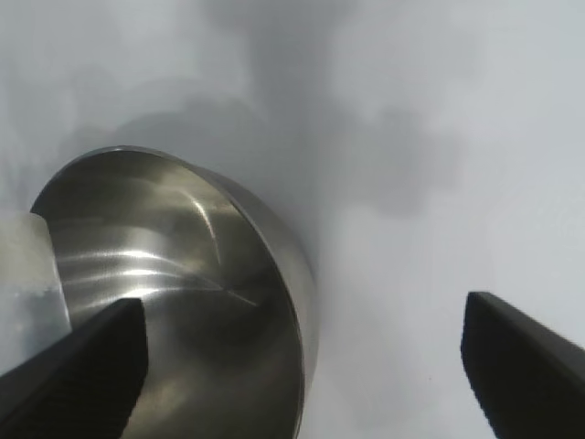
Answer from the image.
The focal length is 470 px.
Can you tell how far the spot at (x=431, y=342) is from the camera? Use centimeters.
26.5 centimeters.
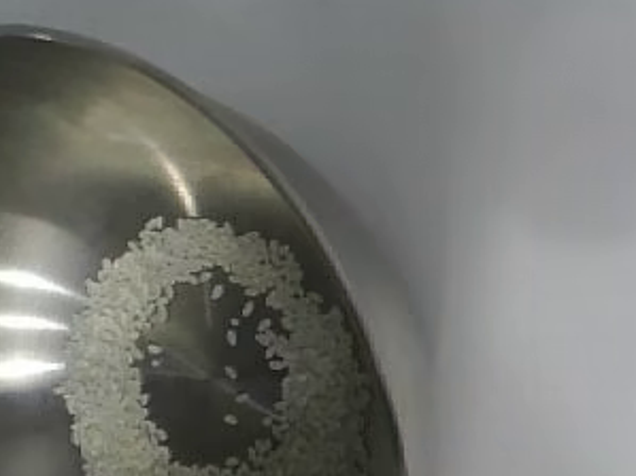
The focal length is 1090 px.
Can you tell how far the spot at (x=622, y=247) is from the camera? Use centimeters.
26.8 centimeters.
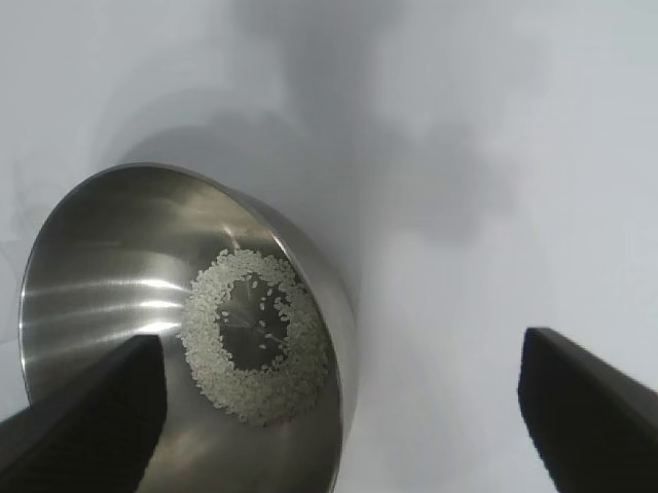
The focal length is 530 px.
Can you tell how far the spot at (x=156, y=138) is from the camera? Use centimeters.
34.5 centimeters.
